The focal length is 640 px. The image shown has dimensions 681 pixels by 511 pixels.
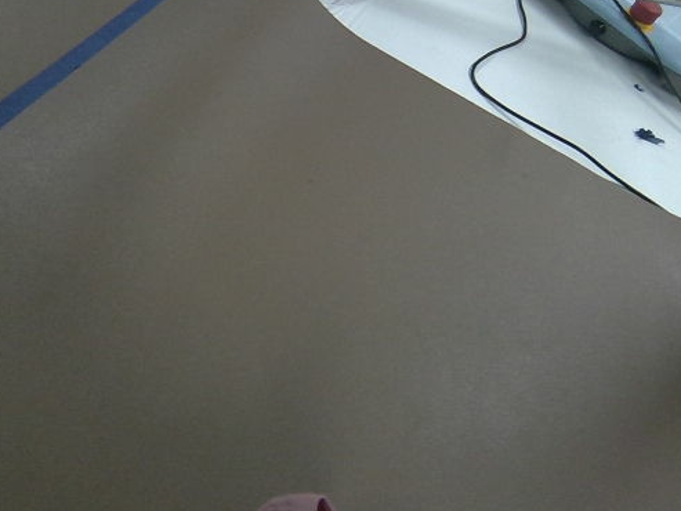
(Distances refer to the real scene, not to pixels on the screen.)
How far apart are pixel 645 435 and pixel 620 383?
2.4cm

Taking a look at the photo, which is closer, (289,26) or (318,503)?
(318,503)

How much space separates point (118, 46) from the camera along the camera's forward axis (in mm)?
302

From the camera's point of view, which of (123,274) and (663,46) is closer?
(123,274)

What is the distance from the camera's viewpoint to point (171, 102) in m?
0.293

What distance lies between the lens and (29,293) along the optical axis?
22.1 centimetres

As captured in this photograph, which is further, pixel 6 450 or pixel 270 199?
pixel 270 199

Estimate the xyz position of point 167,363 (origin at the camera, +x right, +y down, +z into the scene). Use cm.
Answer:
(-6.1, 3.8, 22.4)

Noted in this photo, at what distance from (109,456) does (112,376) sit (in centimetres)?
2.7

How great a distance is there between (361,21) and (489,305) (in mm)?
359

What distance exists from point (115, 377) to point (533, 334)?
7.03 inches

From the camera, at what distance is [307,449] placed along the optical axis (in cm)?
22.5

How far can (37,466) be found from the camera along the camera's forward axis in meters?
0.192

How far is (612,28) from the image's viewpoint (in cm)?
66.5

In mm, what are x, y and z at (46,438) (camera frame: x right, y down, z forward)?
(-92, 57, 197)

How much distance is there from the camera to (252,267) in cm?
25.9

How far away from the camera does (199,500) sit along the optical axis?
204 mm

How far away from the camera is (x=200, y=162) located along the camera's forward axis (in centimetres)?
27.9

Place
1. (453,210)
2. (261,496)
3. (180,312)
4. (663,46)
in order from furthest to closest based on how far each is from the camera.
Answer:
1. (663,46)
2. (453,210)
3. (180,312)
4. (261,496)

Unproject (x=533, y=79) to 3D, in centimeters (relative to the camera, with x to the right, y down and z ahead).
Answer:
(18.0, -16.4, 60.7)

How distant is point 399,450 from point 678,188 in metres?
0.467

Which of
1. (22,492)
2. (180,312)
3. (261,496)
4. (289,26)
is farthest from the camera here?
(289,26)

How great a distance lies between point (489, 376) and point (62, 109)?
0.213 metres
